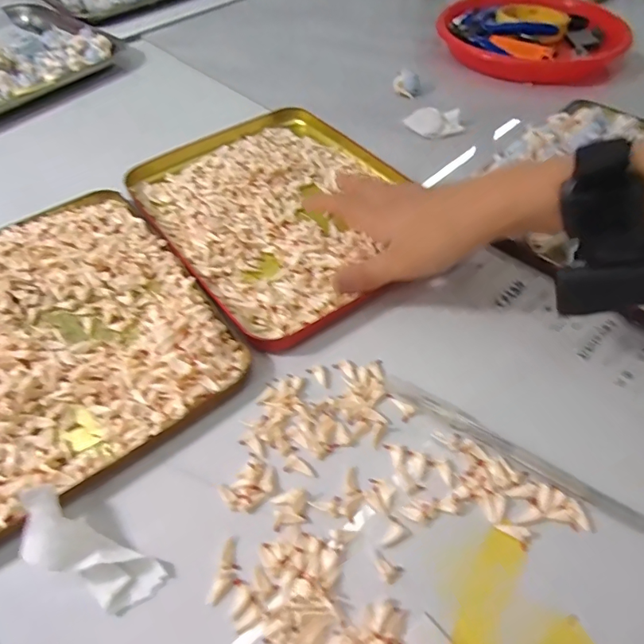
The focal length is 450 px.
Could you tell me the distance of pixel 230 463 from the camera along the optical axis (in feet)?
0.863

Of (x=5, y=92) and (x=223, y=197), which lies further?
(x=5, y=92)

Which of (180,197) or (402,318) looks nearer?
(402,318)

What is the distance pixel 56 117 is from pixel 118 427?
426 mm

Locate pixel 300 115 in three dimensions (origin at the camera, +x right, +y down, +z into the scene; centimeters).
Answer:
(-2.2, -21.5, 47.3)

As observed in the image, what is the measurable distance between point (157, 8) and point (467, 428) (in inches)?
29.56

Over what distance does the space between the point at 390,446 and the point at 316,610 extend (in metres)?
0.091

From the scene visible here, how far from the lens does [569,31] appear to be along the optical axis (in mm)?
570

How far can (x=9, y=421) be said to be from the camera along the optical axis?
0.270m

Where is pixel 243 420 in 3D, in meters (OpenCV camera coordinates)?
(-0.048, 0.060, 0.276)

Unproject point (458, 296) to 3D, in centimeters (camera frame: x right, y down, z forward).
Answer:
(10.0, -1.8, 33.3)

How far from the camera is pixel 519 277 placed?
1.117 feet

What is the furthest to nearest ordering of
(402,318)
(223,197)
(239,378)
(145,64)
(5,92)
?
1. (145,64)
2. (5,92)
3. (223,197)
4. (402,318)
5. (239,378)

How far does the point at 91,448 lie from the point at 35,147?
1.262 ft

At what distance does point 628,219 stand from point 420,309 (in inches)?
5.49

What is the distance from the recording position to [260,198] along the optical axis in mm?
392

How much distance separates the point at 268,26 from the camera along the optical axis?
25.80 inches

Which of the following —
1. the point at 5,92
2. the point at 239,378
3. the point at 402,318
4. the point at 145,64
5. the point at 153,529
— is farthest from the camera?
the point at 145,64

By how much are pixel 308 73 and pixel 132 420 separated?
50.3 cm

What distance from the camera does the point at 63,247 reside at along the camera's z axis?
0.351m

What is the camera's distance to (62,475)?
0.249 m

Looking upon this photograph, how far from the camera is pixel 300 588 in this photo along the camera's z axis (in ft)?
0.719

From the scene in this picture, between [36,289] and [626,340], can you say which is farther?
[36,289]
